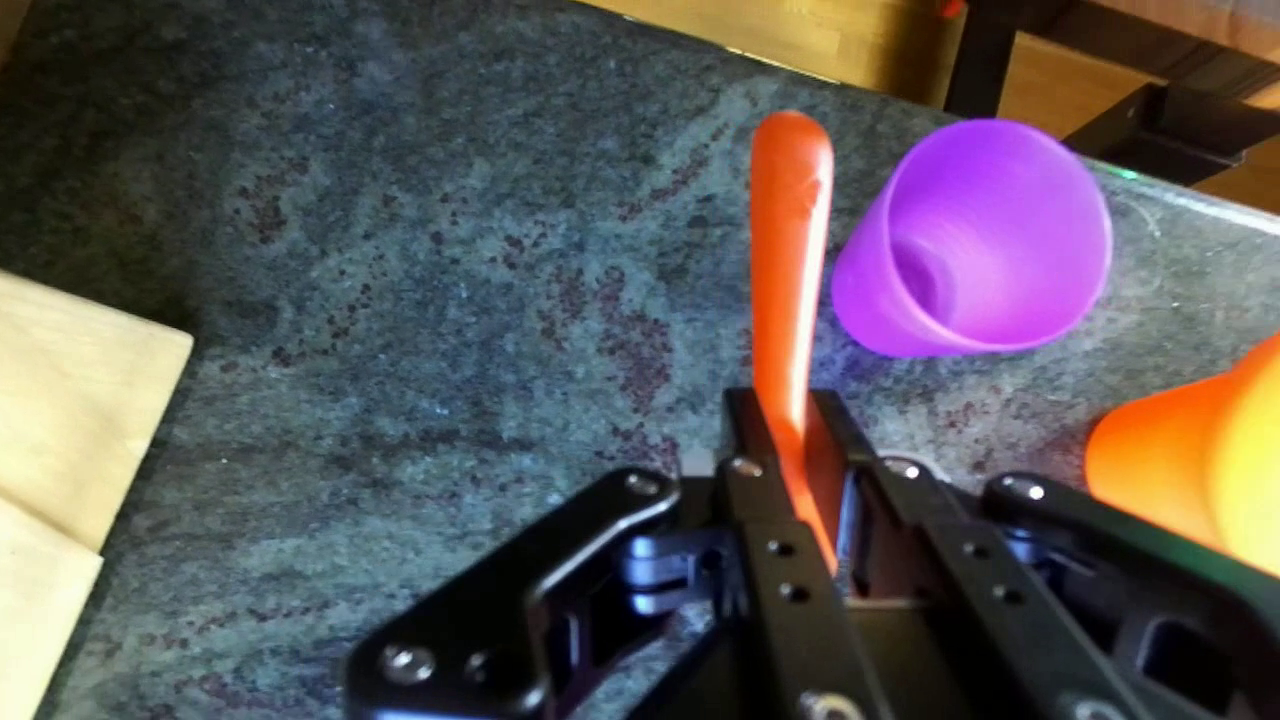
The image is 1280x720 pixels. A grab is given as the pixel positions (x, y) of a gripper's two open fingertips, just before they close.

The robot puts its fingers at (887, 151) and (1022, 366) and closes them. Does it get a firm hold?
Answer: Yes

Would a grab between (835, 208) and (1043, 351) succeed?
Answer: Yes

